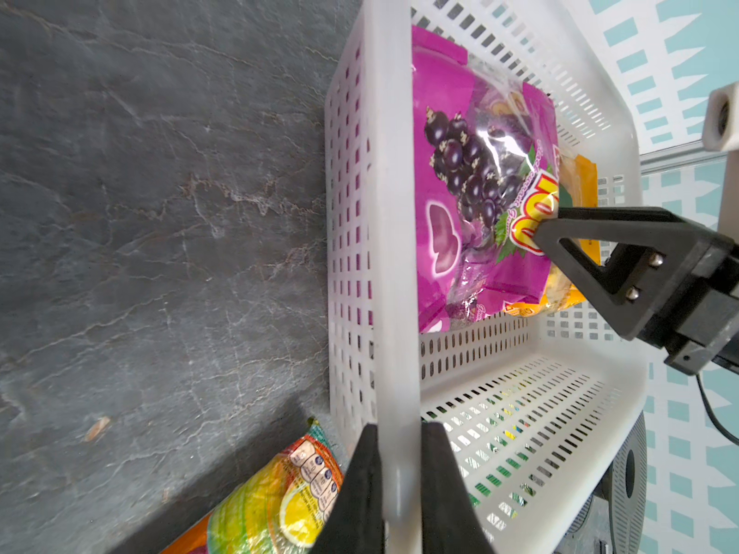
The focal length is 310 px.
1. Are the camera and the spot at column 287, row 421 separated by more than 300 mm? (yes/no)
No
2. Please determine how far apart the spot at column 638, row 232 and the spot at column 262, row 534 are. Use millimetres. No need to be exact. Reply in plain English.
231 mm or so.
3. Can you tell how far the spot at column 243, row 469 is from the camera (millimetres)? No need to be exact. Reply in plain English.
164 mm or so.
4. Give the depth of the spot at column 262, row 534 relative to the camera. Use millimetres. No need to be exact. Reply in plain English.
Around 144 mm.
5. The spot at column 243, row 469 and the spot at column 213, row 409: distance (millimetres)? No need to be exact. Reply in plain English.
It comes to 34 mm.
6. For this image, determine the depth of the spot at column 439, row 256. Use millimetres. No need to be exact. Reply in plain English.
Approximately 152 mm.
